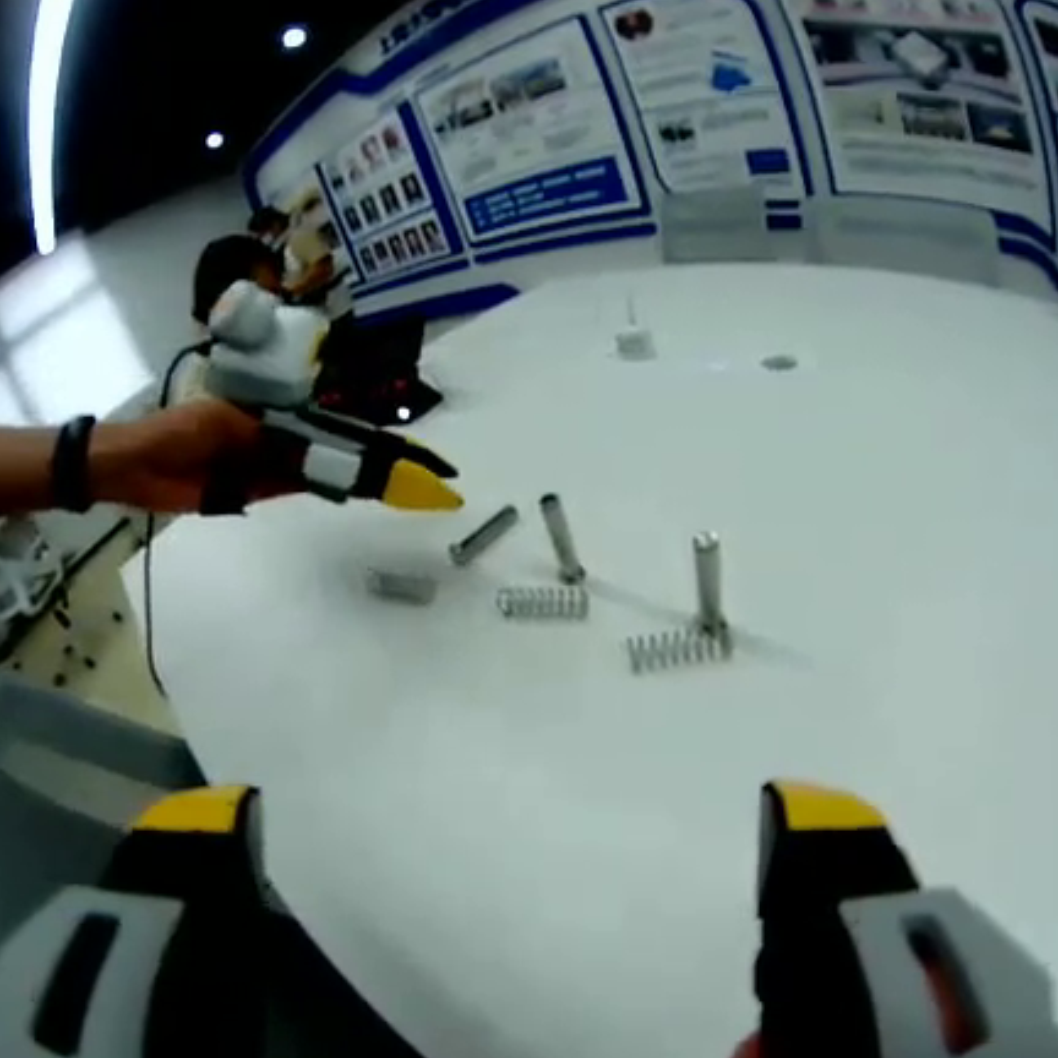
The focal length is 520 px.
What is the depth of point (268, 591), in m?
0.409
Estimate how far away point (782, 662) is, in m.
0.216
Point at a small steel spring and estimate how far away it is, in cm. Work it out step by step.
Location: (557, 603)
Edge pixels: (498, 602), (586, 602)
Size in the image = 586 - 498 = 88 px
True size ~ 5.2 cm
Depth = focal length * true size / size in the image = 520 * 5.2 / 88 = 30.7 cm
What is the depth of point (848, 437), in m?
0.330
